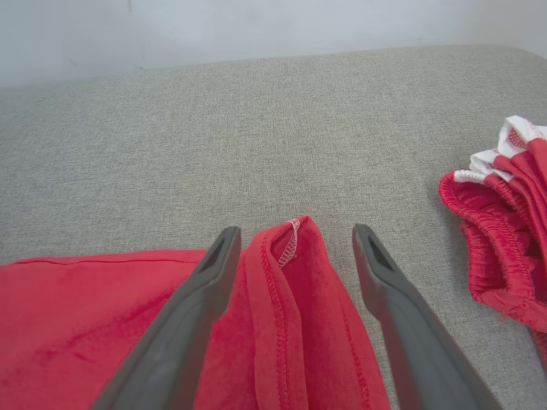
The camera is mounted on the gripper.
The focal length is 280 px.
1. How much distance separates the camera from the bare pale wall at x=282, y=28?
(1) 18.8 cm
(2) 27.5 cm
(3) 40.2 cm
(3) 40.2 cm
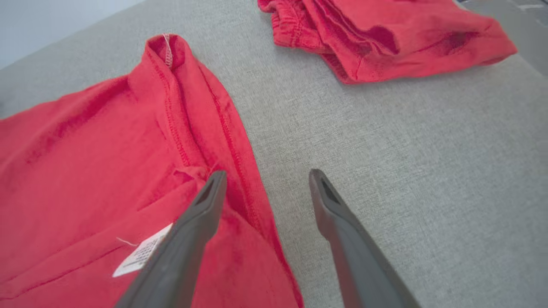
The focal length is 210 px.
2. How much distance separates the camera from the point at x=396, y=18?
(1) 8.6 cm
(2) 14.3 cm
(2) 14.3 cm
